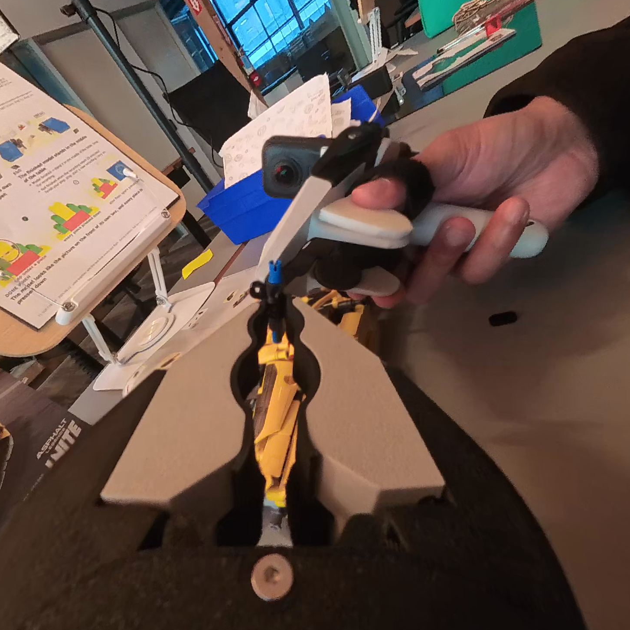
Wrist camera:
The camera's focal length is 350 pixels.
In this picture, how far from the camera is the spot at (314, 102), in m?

about 0.616 m

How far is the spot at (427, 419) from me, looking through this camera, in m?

about 0.082 m

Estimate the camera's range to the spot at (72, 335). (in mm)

about 2398 mm

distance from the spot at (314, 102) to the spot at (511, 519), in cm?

about 68.1 cm

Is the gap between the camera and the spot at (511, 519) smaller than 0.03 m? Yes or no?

no

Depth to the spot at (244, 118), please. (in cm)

about 149.8 cm

